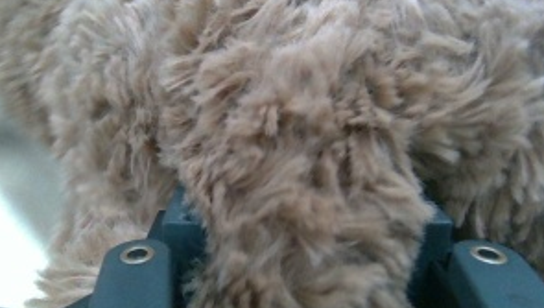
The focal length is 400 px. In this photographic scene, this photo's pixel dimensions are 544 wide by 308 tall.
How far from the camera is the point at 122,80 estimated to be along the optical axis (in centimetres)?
10.1

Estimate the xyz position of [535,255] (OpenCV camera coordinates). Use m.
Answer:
(0.056, 0.022, 0.087)

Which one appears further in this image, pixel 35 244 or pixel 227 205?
pixel 35 244

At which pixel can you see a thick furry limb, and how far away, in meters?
(297, 174), 0.075 meters

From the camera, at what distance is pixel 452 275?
0.233ft

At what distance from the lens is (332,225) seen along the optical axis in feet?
0.24

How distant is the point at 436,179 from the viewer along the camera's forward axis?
0.09 meters

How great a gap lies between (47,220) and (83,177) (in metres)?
0.12

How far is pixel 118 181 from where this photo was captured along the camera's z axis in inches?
3.85

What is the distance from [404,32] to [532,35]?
27 millimetres

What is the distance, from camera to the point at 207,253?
75mm

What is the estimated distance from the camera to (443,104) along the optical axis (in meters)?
0.08

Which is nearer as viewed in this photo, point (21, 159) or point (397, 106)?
point (397, 106)

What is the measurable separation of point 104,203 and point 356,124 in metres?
0.07

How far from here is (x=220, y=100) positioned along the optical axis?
82mm

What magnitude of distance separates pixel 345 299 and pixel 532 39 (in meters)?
0.07

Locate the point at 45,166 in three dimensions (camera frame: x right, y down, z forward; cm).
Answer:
(-14.0, 0.8, 24.0)

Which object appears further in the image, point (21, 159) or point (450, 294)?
point (21, 159)
